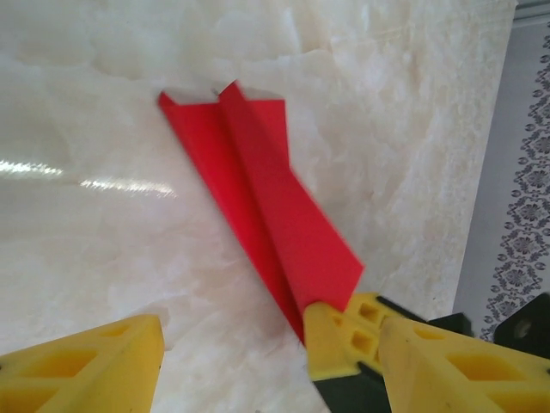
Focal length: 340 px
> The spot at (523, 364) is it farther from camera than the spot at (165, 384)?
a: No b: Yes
a
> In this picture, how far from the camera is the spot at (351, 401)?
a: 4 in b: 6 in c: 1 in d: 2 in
b
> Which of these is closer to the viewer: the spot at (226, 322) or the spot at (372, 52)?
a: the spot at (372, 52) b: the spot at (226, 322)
b
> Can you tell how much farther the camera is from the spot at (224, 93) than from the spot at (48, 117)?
2 in
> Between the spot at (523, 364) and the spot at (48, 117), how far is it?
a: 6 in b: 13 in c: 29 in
a
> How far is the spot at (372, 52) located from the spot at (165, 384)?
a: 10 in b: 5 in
a
